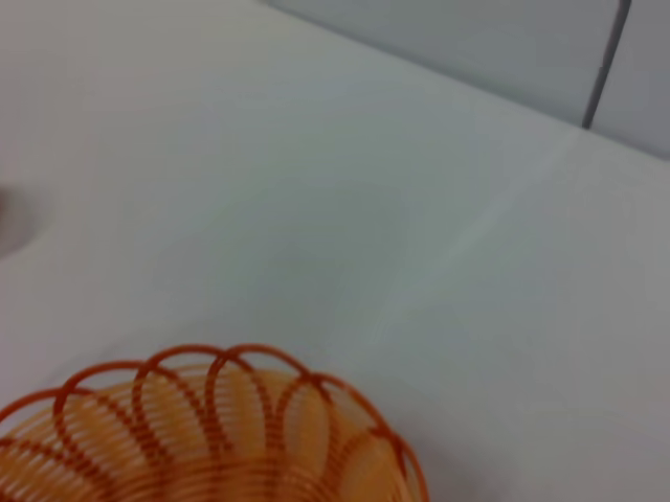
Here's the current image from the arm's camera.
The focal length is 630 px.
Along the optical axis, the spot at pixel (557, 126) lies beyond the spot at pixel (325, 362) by 97 mm.
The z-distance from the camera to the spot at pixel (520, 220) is 347 mm.
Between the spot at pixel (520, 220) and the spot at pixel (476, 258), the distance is 37 mm.
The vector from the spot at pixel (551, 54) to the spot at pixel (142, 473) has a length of 307 mm.
